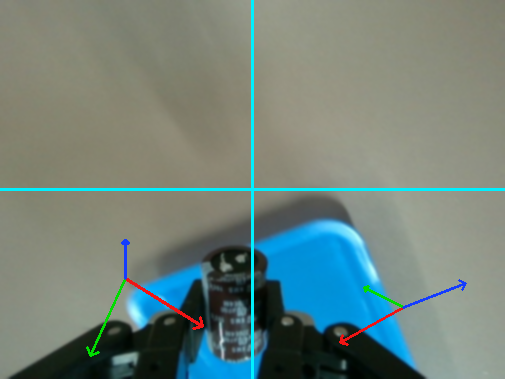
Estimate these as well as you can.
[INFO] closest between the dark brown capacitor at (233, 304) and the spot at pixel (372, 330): dark brown capacitor at (233, 304)
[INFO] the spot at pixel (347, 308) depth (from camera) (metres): 0.344
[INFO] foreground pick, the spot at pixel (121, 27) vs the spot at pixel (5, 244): spot at pixel (121, 27)
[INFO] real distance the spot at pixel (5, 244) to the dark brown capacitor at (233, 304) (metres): 0.369
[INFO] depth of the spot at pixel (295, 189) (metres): 0.300
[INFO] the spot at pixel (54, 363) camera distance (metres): 0.092
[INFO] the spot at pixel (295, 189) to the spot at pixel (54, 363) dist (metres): 0.238
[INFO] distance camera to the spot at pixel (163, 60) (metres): 0.268
